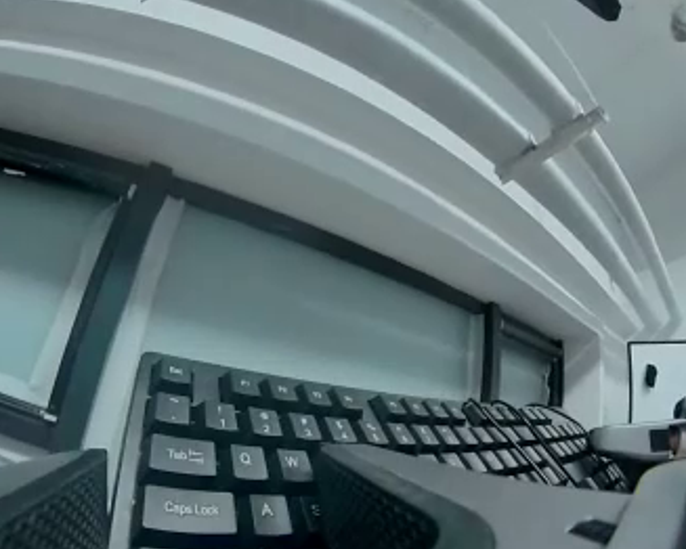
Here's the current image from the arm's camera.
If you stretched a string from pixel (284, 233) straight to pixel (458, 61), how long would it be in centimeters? 78.0 centimetres
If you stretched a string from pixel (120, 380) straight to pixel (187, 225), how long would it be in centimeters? 56.8 centimetres
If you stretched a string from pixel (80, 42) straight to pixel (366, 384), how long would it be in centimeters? 151.5 centimetres
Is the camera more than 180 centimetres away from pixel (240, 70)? no
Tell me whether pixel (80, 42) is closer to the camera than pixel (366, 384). yes
